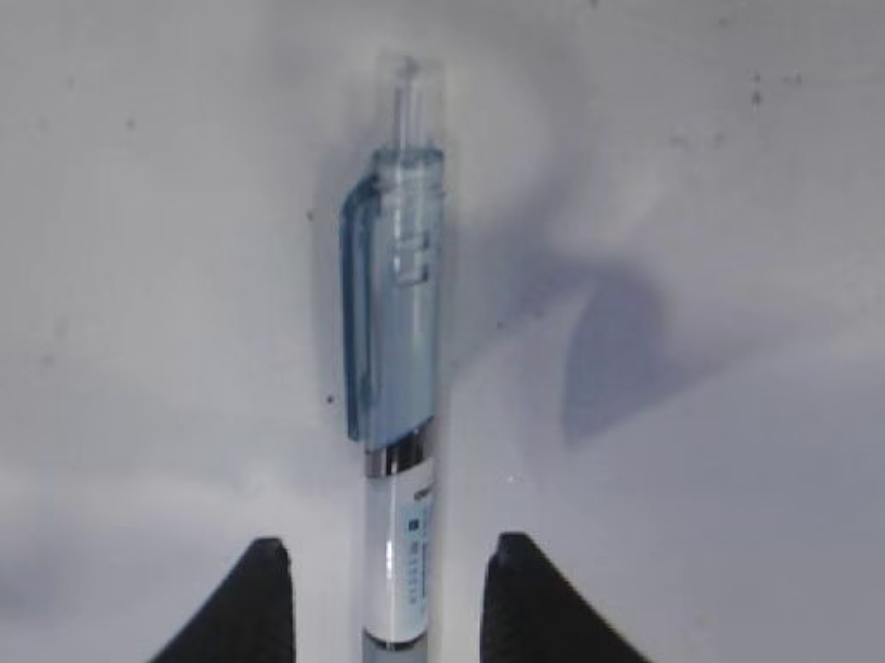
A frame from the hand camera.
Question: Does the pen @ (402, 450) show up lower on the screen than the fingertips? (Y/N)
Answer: N

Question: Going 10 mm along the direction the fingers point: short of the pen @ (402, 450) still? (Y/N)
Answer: Y

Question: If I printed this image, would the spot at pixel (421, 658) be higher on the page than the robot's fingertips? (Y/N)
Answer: N

